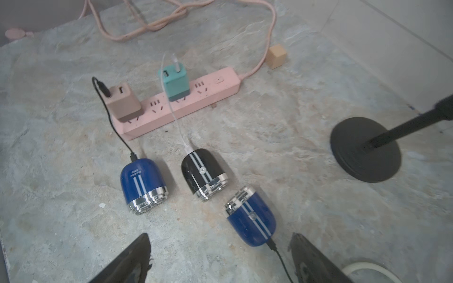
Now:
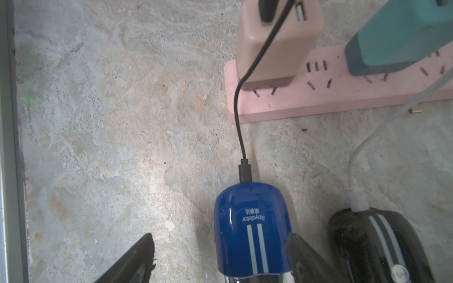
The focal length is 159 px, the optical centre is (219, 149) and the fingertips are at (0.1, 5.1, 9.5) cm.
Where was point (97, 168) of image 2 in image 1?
[50, 192]
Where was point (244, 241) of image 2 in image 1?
[133, 185]
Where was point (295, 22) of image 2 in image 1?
[119, 94]
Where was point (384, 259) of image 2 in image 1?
[195, 167]
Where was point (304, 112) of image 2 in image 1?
[160, 123]
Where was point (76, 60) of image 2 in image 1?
[25, 139]
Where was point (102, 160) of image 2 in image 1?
[52, 187]
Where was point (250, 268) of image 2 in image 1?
[137, 195]
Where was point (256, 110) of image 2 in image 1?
[130, 129]
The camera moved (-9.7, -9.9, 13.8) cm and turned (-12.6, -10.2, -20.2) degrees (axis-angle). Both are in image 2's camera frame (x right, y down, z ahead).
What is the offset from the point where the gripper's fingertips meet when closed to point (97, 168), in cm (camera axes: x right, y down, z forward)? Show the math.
In image 1: (50, 192)
Lens distortion: small
Without the rotation = (50, 192) rotated by (12.6, 10.2, 20.2) degrees = (102, 106)
Parallax in y = 106 - 168 = -62 px
Pixels from centre = 106 - 149 = -43 px
Depth = (focal length * move down - pixels from centre * move ahead) / parallax = (159 * (-9.9) - (-43) * 13.8) / (-62) = (-1574.1 - (-593.4)) / (-62) = -980.7 / (-62) = 15.8 cm
Right of the camera: about -12.1 cm
Down from the camera: about 1.7 cm
From the fingertips = (right, down, depth) - fingertips = (-12.1, 1.7, 15.8) - (0.1, 5.1, 9.5) = (-12.2, -3.4, 6.3) cm
Would closing now pinch that exact spot? no
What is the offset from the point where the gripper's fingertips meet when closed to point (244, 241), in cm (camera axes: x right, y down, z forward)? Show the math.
In image 1: (133, 185)
Lens distortion: small
Without the rotation = (133, 185) rotated by (12.6, 10.2, 20.2) degrees = (166, 124)
Parallax in y = 124 - 241 = -117 px
Pixels from centre = 124 - 149 = -25 px
Depth = (focal length * move down - pixels from centre * move ahead) / parallax = (159 * (-9.9) - (-25) * 13.8) / (-117) = (-1574.1 - (-345)) / (-117) = -1229.1 / (-117) = 10.5 cm
Right of the camera: about 1.6 cm
Down from the camera: about 5.7 cm
From the fingertips = (right, down, depth) - fingertips = (1.6, 5.7, 10.5) - (0.1, 5.1, 9.5) = (1.5, 0.6, 1.0) cm
Would closing now pinch that exact spot? maybe
